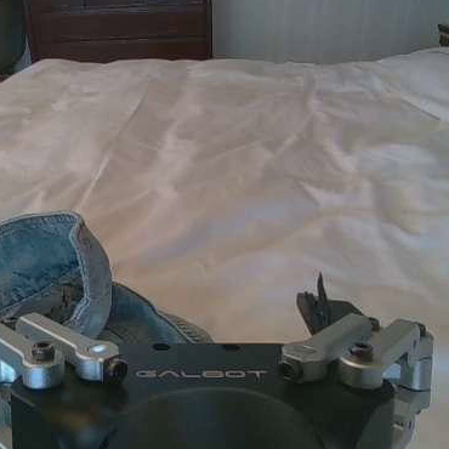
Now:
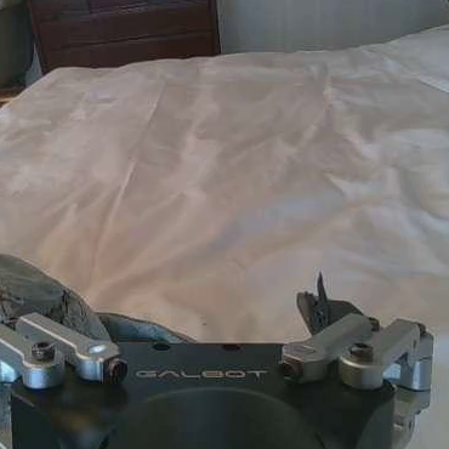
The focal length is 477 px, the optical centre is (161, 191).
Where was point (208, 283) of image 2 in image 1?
[170, 282]
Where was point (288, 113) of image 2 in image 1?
[270, 120]
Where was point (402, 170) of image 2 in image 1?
[377, 183]
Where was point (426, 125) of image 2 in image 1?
[405, 141]
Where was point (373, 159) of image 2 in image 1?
[349, 171]
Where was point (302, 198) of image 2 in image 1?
[275, 204]
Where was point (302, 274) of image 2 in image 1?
[266, 279]
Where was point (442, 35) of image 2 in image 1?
[429, 58]
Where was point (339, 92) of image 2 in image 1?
[322, 104]
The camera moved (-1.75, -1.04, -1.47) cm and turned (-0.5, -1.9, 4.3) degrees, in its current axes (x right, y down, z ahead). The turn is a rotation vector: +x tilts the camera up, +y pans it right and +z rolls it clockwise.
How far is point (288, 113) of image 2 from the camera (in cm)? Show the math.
Match in image 1: (270, 120)
Lens distortion: small
With the camera's turn undone = (270, 120) rotated by (0.5, 1.9, -4.3) degrees = (281, 107)
Shift in x = 281 − 288 = -7 px, too small to triangulate
Depth ≈ 96.4 cm
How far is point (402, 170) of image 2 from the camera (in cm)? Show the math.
Match in image 1: (377, 183)
Lens distortion: small
With the camera's turn undone = (377, 183) rotated by (0.5, 1.9, -4.3) degrees = (395, 162)
Shift in y = 162 − 170 = -8 px, too small to triangulate
Depth ≈ 65.2 cm
